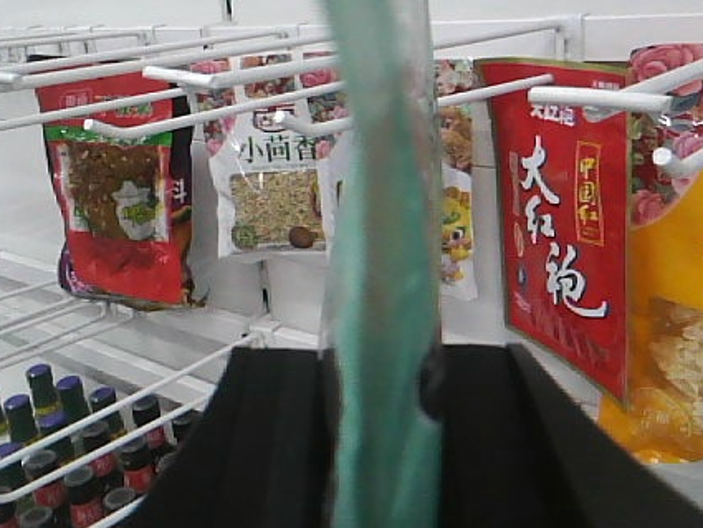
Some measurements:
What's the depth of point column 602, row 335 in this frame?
About 530 mm
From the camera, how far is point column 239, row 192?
About 704 mm
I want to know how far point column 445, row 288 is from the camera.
About 637 mm
